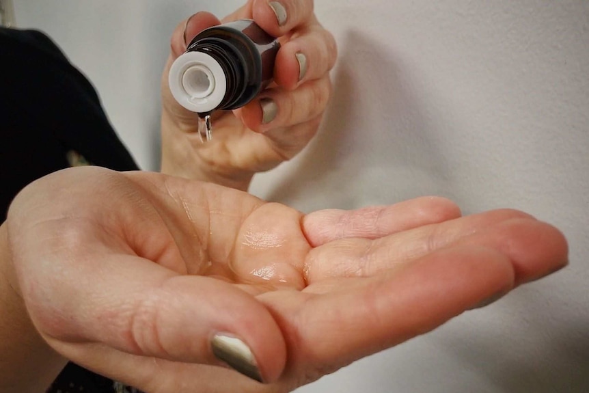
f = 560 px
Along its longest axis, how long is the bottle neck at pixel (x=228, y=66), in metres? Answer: 0.022 metres.
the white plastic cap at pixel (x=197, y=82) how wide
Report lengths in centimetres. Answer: 1.9 centimetres.
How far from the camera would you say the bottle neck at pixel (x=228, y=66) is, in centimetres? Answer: 16.4 centimetres.
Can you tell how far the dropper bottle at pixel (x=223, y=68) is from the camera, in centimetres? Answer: 16.2 centimetres.
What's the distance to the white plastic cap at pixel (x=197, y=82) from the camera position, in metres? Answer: 0.169 metres.
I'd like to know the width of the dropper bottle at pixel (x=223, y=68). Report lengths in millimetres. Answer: 25 millimetres.
